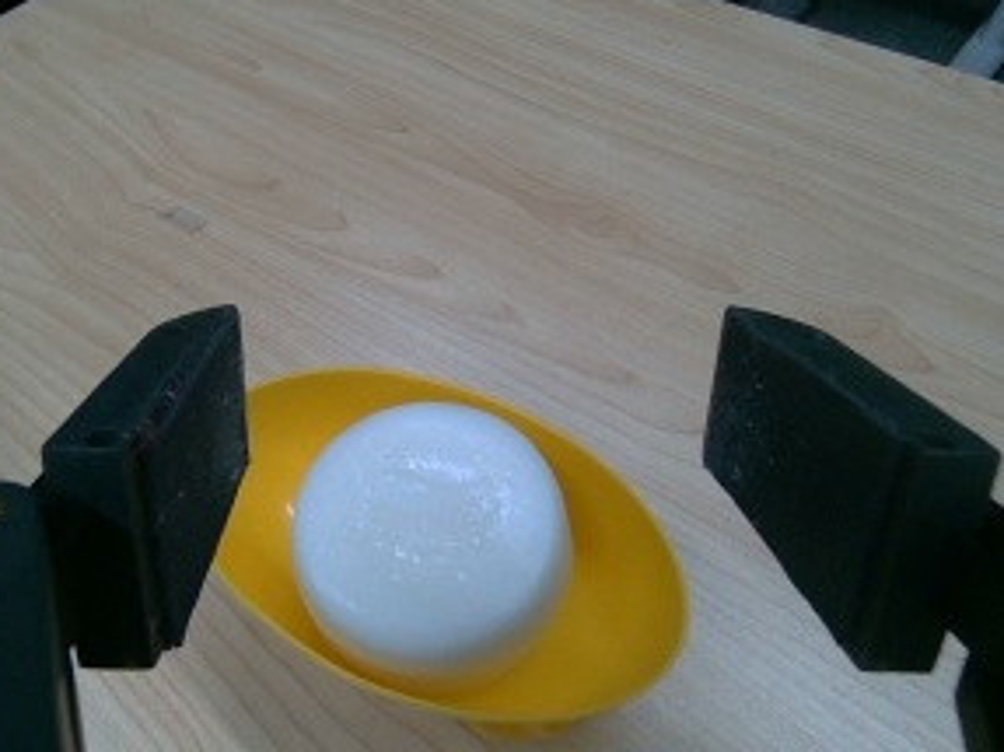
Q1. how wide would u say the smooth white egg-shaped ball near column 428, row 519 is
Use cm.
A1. roughly 6.1 centimetres

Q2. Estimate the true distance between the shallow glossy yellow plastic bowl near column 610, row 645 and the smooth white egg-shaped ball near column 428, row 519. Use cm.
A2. roughly 5.0 centimetres

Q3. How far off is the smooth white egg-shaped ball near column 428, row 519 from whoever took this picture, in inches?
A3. Its depth is about 6.7 inches.

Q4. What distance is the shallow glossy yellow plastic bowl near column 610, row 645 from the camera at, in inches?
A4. I'd estimate 6.7 inches.

